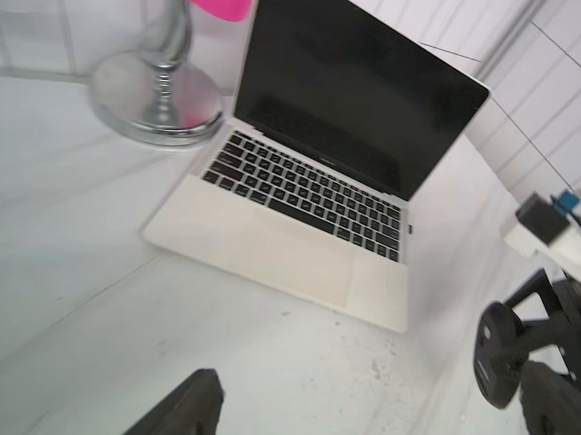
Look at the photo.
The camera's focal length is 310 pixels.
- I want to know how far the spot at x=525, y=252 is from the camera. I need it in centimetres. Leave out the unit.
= 20
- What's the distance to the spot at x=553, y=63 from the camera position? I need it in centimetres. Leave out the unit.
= 55
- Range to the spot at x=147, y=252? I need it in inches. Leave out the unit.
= 13
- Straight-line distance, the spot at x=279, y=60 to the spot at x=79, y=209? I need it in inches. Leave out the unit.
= 10
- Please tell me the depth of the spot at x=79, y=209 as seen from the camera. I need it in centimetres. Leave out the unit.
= 34
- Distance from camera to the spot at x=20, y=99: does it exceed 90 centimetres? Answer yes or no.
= No
